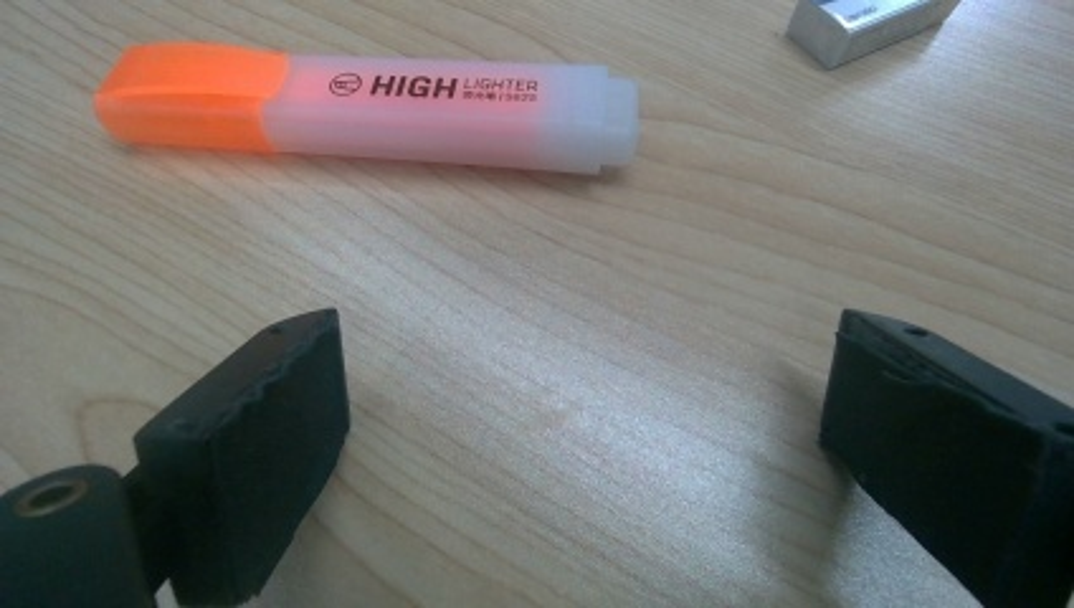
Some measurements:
**Question:** Would you mind estimating how wide the highlighter seen at <368, 102> is?
**Answer:** 2.2 centimeters.

**Question:** What's the range from the camera to the highlighter seen at <368, 102>?
**Answer:** 11.9 centimeters.

